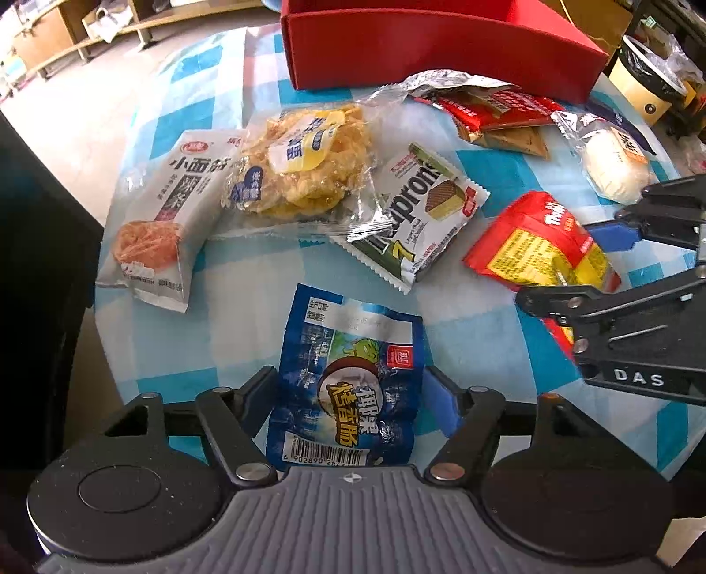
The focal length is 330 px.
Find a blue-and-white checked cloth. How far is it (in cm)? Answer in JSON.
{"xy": [214, 82], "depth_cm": 22.7}
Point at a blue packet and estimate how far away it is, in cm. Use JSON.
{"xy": [351, 363], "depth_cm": 14.8}
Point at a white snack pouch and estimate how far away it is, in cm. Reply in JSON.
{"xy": [163, 232], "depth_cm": 17.8}
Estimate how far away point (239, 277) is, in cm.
18.9
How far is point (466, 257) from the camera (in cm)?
18.6
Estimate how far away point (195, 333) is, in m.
0.18
